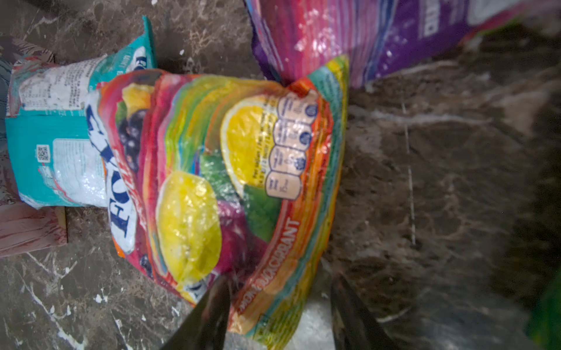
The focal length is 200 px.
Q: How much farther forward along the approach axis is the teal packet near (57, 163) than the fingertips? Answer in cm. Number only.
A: 6.5
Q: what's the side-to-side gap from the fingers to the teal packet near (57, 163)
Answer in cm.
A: left 16.1
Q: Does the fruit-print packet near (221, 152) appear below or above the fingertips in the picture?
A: above
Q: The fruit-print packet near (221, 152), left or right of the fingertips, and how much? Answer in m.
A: left 0.022
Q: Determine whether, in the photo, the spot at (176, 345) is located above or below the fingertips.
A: below
